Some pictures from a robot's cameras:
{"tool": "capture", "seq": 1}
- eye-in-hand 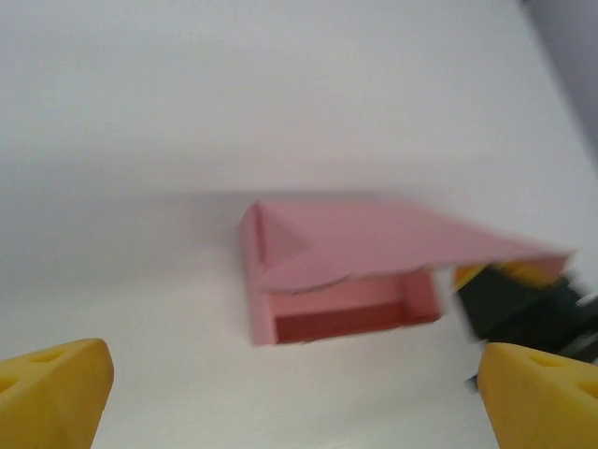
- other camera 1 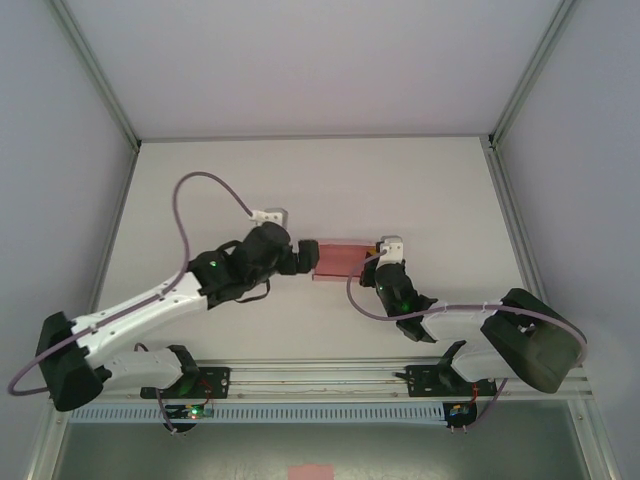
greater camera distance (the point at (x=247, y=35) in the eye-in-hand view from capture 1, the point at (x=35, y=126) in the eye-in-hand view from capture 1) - the point at (x=247, y=35) in the eye-in-hand view from capture 1
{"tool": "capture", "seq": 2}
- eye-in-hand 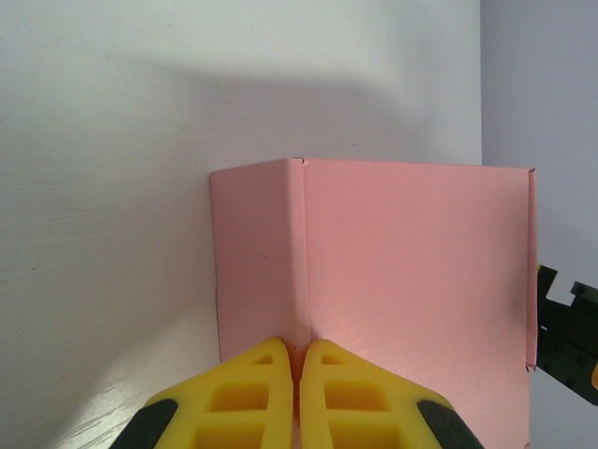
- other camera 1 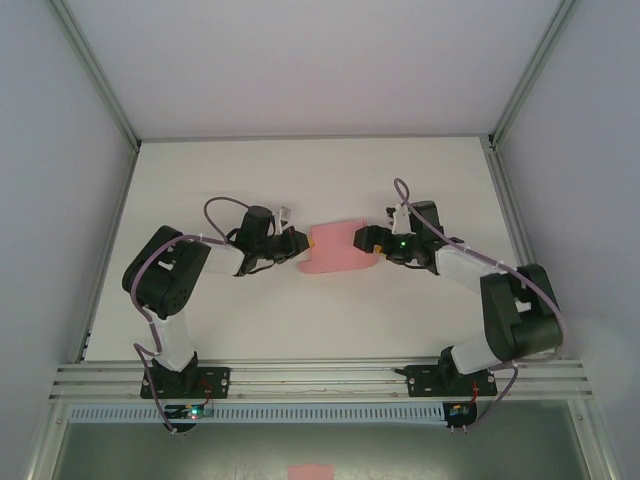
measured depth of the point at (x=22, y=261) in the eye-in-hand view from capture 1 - 24 centimeters
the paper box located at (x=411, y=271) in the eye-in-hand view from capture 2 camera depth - 12 centimeters
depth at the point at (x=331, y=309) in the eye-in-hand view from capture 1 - 31 centimeters
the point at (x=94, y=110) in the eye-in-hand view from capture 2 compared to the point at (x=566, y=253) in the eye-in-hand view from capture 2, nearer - the point at (x=94, y=110) in the eye-in-hand view from capture 2
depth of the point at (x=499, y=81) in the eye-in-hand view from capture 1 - 51 centimeters
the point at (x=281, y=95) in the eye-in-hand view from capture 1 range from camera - 36 centimeters
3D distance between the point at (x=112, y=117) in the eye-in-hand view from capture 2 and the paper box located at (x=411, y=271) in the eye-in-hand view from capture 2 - 10 centimeters
